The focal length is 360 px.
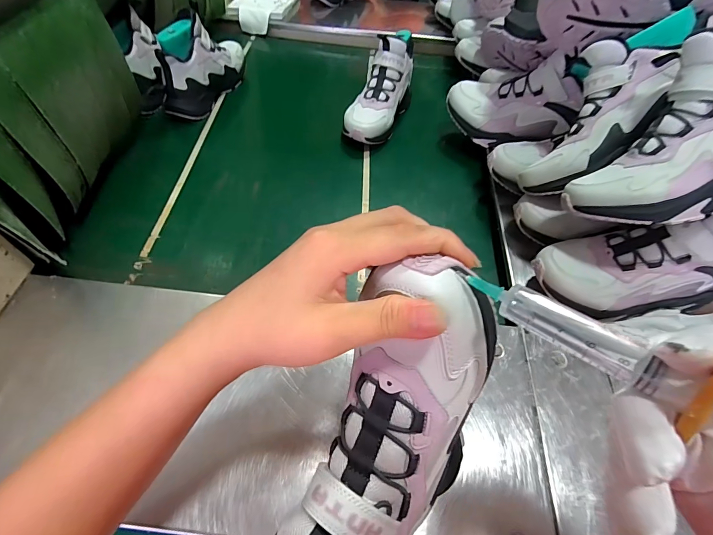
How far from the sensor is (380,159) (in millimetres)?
660

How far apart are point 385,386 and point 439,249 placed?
0.281 feet

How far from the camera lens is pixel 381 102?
656 mm

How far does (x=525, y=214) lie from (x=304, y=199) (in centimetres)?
34.2

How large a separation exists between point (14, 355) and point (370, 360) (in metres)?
0.418

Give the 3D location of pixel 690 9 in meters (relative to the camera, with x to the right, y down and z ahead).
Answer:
(0.358, -0.277, 0.383)

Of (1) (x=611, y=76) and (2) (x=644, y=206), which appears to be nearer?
(2) (x=644, y=206)

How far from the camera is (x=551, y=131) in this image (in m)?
0.580

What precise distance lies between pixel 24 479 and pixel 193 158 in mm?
547

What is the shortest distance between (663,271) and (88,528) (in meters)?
0.548

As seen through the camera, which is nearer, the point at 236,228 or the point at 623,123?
the point at 623,123

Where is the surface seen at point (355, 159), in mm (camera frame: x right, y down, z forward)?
(-2, -200, 663)

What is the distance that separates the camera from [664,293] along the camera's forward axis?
1.343 feet

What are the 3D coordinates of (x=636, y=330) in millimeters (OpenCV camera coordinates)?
(327, 73, 416)

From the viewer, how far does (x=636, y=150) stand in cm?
37.3

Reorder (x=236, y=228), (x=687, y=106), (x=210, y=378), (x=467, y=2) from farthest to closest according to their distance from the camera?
(x=467, y=2), (x=236, y=228), (x=687, y=106), (x=210, y=378)

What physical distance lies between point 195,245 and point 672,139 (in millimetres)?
584

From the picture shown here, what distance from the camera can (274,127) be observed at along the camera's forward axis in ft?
4.034

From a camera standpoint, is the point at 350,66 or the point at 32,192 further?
the point at 350,66

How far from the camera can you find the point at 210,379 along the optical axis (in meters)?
0.184

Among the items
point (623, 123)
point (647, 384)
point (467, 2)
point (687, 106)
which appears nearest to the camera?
point (647, 384)

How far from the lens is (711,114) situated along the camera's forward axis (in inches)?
13.11

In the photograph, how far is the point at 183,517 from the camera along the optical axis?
31.3 cm
